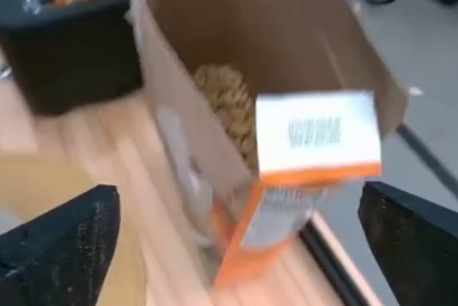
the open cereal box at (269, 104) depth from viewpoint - 18.0 centimeters
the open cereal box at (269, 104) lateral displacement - Right 1.9 centimeters
